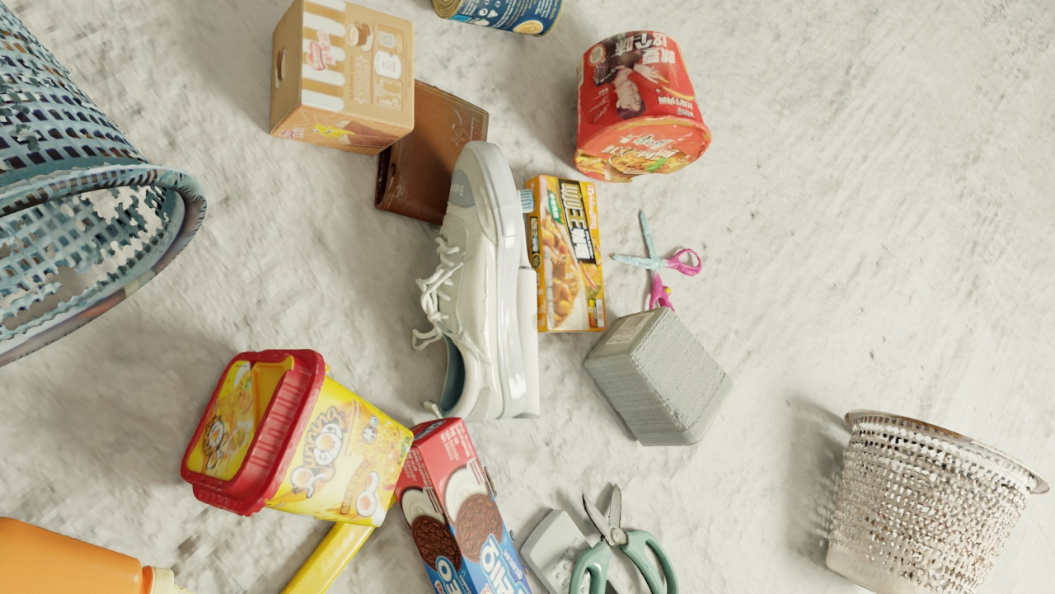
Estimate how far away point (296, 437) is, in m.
0.490
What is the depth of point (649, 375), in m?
0.718
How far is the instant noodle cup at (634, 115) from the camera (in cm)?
76.8
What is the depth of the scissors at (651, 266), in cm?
83.8
